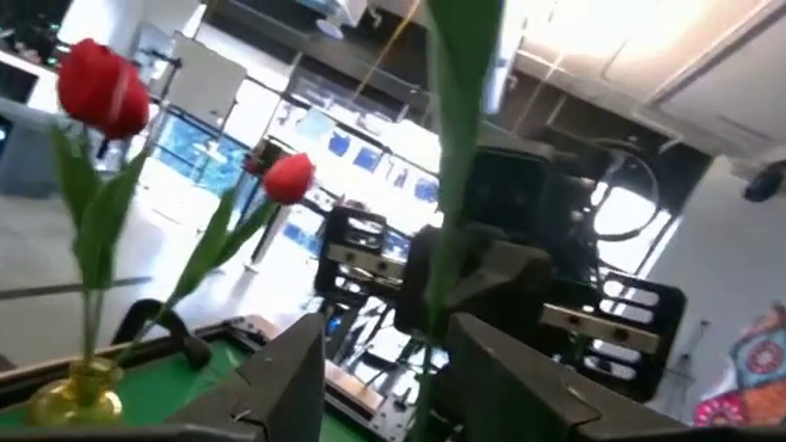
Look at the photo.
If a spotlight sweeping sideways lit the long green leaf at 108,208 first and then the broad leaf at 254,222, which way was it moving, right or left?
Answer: right
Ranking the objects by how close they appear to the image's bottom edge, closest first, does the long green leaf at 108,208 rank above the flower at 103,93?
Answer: yes
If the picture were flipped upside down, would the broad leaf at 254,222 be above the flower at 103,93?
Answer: yes
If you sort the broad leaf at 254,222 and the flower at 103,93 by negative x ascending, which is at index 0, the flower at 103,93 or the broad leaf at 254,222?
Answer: the broad leaf
